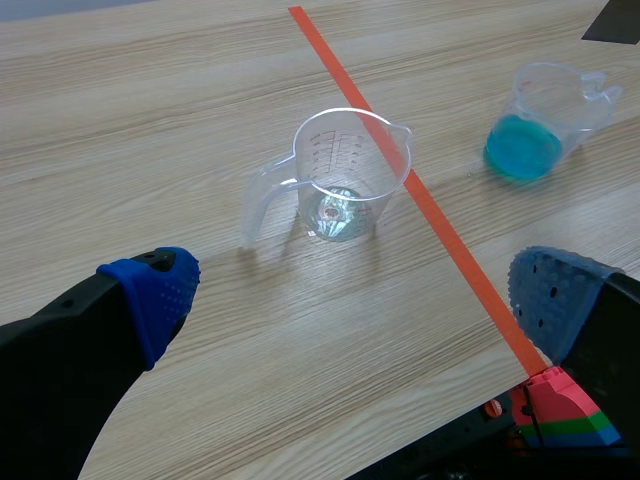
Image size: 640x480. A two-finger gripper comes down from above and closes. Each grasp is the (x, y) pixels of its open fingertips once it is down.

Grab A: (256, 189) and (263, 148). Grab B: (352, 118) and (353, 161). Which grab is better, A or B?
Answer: B

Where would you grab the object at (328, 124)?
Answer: [[348, 241], [353, 194]]

